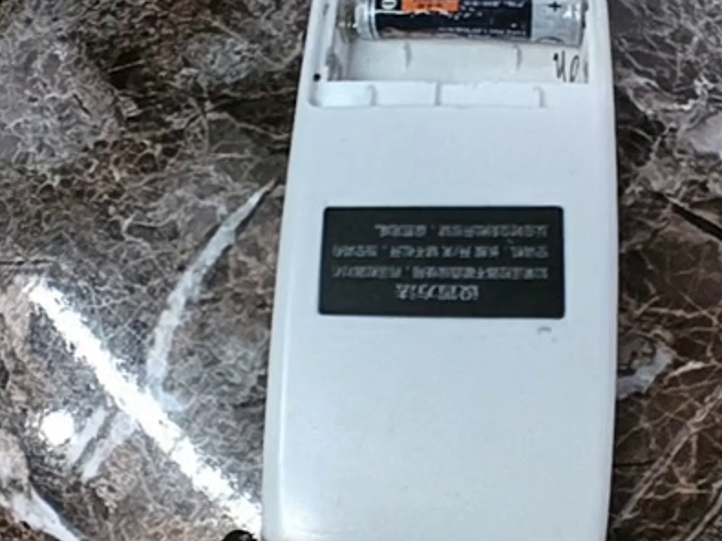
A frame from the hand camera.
Query: How far into the scene is the remote control at [443, 412], counting from the camera?
Result: 89 millimeters
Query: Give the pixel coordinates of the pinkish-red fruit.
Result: no pinkish-red fruit in view
